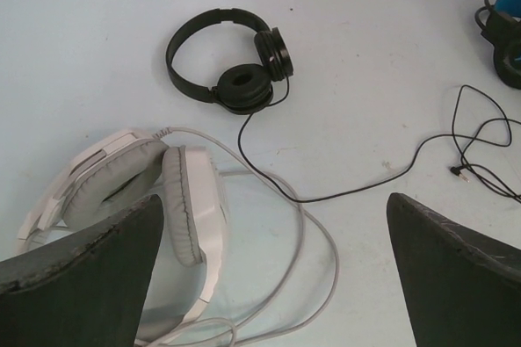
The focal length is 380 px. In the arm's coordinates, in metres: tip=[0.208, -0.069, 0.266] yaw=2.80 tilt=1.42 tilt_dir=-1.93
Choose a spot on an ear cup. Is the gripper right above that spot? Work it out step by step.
Ear cup: pixel (178, 209)
Where the gripper would land: (253, 310)
Gap right in the picture ≈ -0.068 m
Gap up in the picture ≈ 0.066 m
Picture right, in the arm's axes = (cos(yaw), sin(yaw)) = (cos(2.80), sin(2.80)) = (-0.942, 0.335)
Picture up, in the arm's axes = (-sin(yaw), cos(yaw)) = (-0.335, -0.942)
Move = gap right * picture right + gap up * picture up = -0.068 * (-0.942, 0.335) + 0.066 * (-0.335, -0.942) = (0.042, -0.085) m
Goal = tip + move = (0.208, -0.069) + (0.042, -0.085) = (0.250, -0.154) m
Distance to move = sqrt(0.042^2 + (-0.085)^2) = 0.095 m
Lined up (within 0.02 m)? 0.095 >= 0.02, so no
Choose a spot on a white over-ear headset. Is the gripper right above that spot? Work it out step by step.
White over-ear headset: pixel (109, 177)
Where the gripper would land: (253, 310)
Gap right in the picture ≈ -0.132 m
Gap up in the picture ≈ 0.093 m
Picture right, in the arm's axes = (cos(yaw), sin(yaw)) = (cos(2.80), sin(2.80)) = (-0.942, 0.335)
Picture up, in the arm's axes = (-sin(yaw), cos(yaw)) = (-0.335, -0.942)
Move = gap right * picture right + gap up * picture up = -0.132 * (-0.942, 0.335) + 0.093 * (-0.335, -0.942) = (0.093, -0.132) m
Goal = tip + move = (0.208, -0.069) + (0.093, -0.132) = (0.301, -0.201) m
Distance to move = sqrt(0.093^2 + (-0.132)^2) = 0.161 m
Lined up (within 0.02 m)? 0.161 >= 0.02, so no
